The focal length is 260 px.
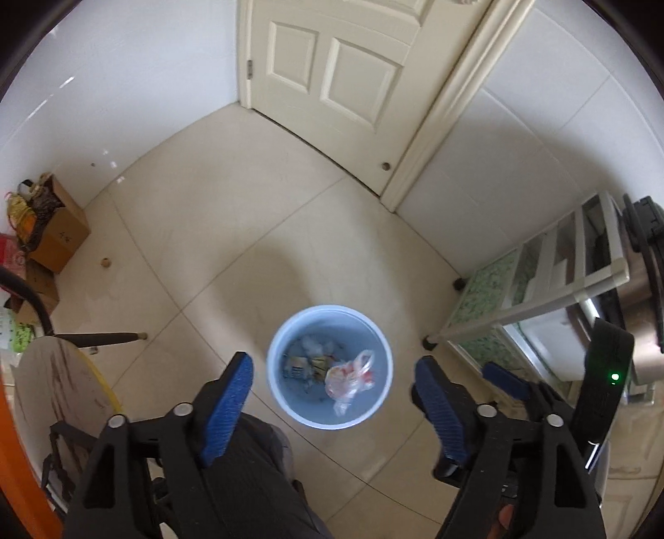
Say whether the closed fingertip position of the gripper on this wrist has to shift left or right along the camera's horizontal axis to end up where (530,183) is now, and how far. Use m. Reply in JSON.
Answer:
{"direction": "right", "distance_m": 0.544}

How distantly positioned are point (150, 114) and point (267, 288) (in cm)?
89.3

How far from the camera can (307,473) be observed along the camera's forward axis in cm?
67.7

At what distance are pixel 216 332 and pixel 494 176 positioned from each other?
0.968m

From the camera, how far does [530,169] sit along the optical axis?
483 millimetres

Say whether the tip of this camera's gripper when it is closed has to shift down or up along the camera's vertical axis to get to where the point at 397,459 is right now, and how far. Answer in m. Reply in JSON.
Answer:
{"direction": "down", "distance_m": 0.588}

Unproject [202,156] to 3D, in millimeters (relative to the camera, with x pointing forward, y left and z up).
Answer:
(946, 551, 549)

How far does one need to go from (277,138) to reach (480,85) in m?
0.879

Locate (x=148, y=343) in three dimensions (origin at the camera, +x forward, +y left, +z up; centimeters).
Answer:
(70.3, 60.3, -20.6)

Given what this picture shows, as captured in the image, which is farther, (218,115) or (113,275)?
(218,115)

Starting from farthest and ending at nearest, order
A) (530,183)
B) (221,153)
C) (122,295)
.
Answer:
(221,153)
(122,295)
(530,183)

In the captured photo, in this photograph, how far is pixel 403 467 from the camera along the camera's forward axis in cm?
73.0

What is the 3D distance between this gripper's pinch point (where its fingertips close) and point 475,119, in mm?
715

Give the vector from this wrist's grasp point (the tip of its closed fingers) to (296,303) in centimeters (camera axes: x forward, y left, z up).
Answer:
(71.1, 10.4, -3.5)

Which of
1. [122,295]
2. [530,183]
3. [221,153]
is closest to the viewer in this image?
[530,183]

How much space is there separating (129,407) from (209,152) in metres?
1.064

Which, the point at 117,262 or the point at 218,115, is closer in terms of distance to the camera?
the point at 117,262

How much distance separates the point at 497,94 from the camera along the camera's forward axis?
0.404m

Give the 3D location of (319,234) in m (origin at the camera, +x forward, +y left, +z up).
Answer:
(0.928, 0.035, 0.170)

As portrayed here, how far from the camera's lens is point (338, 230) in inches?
37.27

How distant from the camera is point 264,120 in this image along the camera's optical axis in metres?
1.062

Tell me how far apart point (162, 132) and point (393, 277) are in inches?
46.21

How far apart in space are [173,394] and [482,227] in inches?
45.45

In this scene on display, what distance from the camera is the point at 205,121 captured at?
3.316 feet

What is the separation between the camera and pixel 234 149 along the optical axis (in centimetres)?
98.1

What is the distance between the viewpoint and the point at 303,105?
902 mm
